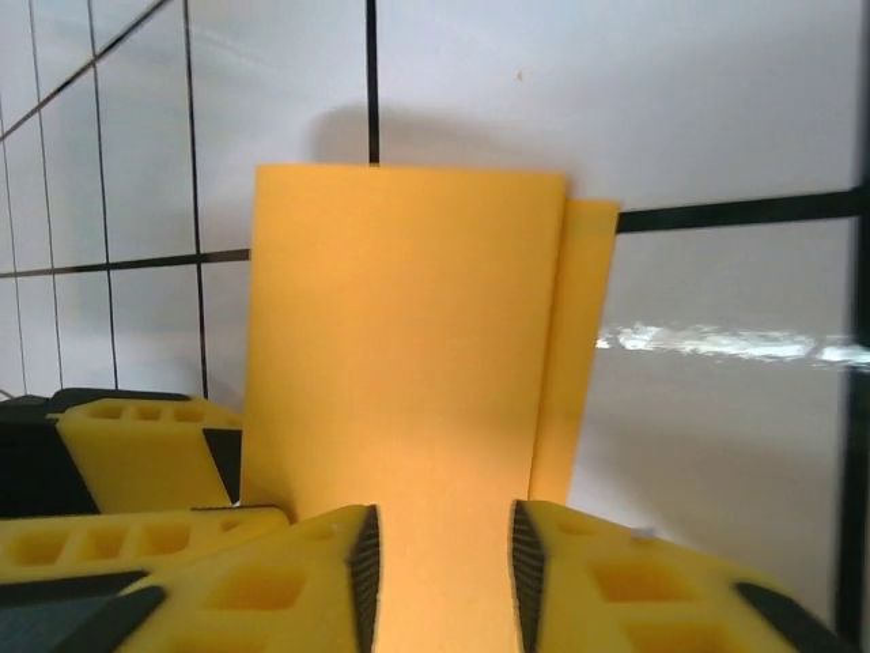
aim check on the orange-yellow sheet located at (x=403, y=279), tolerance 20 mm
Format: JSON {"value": false}
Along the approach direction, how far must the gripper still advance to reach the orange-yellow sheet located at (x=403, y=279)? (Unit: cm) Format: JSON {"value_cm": 4.2}
